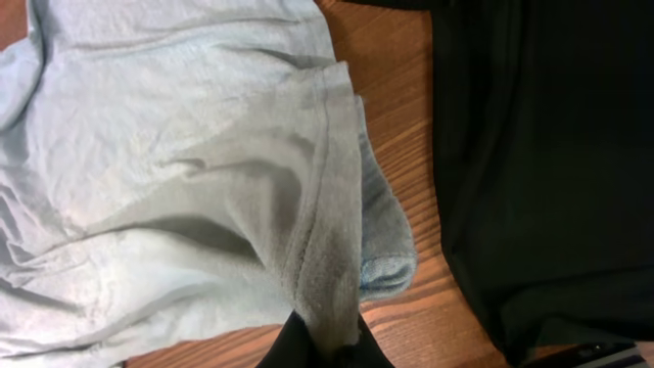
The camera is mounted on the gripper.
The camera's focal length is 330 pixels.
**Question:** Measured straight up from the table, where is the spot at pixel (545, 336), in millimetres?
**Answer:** 16 mm

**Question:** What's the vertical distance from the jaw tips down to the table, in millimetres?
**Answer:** 201 mm

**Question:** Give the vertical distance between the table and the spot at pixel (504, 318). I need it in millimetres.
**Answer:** 17 mm

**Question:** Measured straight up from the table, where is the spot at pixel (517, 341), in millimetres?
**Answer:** 19 mm

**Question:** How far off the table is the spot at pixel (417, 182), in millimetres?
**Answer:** 0 mm

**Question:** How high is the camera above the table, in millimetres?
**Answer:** 286 mm

